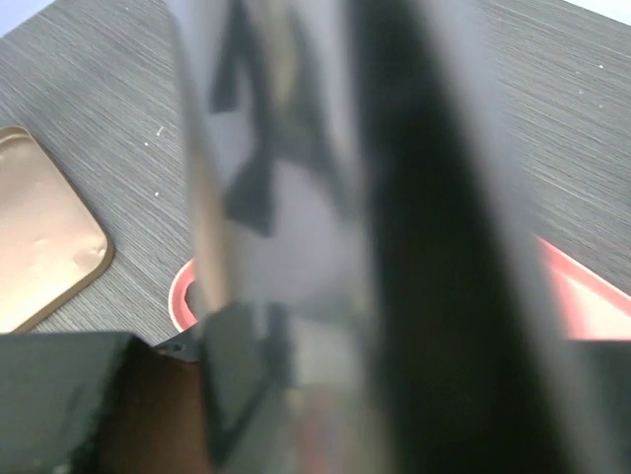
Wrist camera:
How far does the camera sit from the point at (488,155)? Answer in a sentence. It's roughly 32.7 cm from the lens.
From this vantage point, how far off is the point at (572,121)? Answer in a sentence. It's roughly 33.3 cm from the lens.
For this image, is the point at (522,81) less than 20 cm away from the camera? Reply YES or NO. NO
At what distance from the camera does the point at (157,109) appear? Answer in a sentence. That's 36.4 cm.
between the point at (539,35) and the point at (524,148) which is further from camera
Answer in a sentence. The point at (539,35) is farther.
How far away from the viewer does the point at (596,283) sit? Tell me briefly. Roughly 26.7 cm from the viewpoint.
how far the point at (524,148) from the point at (596,283)
Answer in a sentence. It's about 12.4 cm.
